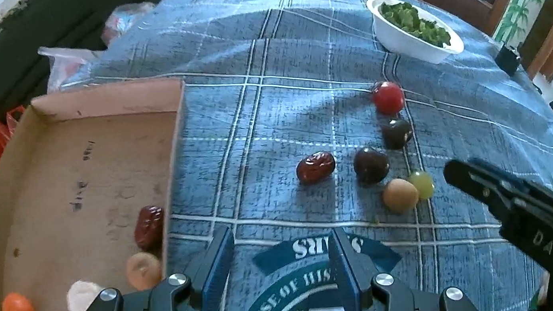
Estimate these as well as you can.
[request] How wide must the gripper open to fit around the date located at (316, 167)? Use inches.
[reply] 0.8 inches.
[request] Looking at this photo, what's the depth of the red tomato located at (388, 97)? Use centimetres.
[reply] 21.1 centimetres.
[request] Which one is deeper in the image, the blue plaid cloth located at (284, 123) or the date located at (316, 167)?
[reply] The blue plaid cloth.
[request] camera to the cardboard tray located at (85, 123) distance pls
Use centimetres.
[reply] 19.3 centimetres.
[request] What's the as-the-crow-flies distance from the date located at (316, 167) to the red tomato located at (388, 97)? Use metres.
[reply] 0.108 metres.
